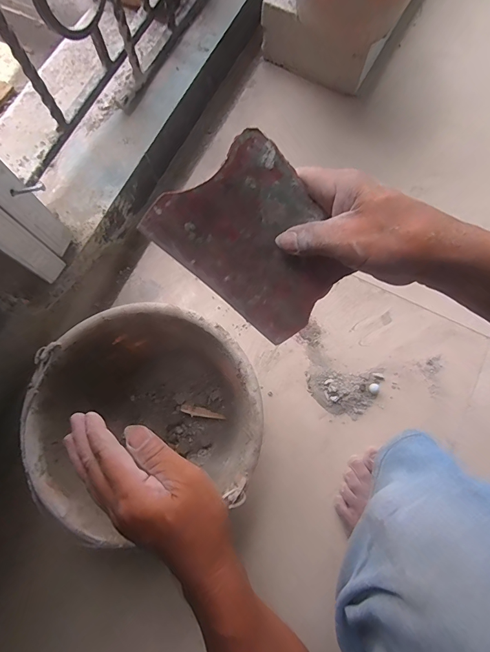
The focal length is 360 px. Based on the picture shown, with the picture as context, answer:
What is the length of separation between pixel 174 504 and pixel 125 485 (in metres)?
0.04

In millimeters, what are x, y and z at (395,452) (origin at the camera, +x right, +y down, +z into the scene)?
(107, 90, 257)

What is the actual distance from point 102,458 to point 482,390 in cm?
53.6

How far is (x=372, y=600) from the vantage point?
191 mm

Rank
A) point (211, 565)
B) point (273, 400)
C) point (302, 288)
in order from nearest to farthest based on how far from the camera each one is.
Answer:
point (211, 565)
point (302, 288)
point (273, 400)

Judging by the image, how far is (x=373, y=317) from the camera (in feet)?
1.88

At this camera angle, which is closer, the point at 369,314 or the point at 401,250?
the point at 401,250

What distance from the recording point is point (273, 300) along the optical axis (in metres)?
0.33

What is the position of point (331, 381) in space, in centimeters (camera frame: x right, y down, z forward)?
(13.0, 8.4, 53.9)

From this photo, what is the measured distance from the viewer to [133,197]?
562 millimetres

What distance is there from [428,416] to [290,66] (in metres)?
0.66

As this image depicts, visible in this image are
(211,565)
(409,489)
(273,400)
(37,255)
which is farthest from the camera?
(273,400)

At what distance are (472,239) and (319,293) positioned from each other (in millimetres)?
123

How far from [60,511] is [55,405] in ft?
0.36

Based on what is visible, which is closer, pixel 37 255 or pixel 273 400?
pixel 37 255

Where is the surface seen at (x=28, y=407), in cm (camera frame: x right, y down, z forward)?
(-22.9, 8.6, 38.2)

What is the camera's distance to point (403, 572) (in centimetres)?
18.1

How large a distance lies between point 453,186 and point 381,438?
0.63m

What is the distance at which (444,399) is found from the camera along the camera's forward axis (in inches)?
21.25

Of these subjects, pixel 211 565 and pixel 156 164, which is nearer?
pixel 211 565

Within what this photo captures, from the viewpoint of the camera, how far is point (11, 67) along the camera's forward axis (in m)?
0.85

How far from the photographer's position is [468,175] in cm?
79.9

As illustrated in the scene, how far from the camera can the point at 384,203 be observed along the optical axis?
0.24 meters
